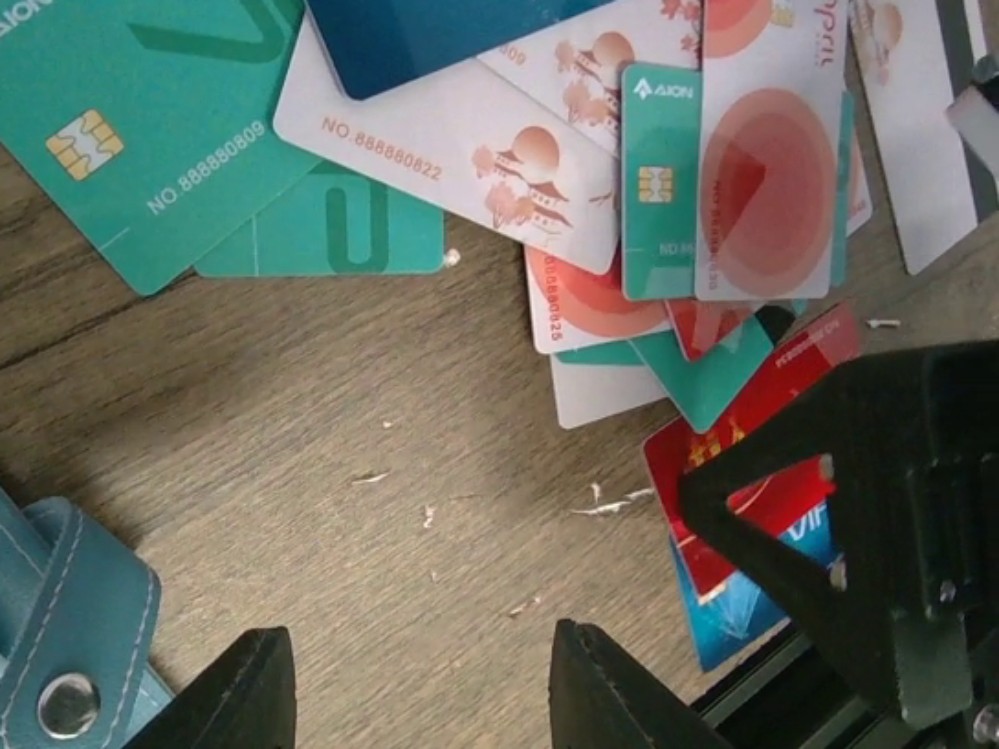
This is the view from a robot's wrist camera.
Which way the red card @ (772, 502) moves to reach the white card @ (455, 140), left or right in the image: left.
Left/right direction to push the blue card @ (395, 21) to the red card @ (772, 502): right.
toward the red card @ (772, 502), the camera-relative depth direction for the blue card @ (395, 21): farther
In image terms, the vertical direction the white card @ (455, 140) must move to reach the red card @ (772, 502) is down.
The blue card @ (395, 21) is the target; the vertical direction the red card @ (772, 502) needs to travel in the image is up.
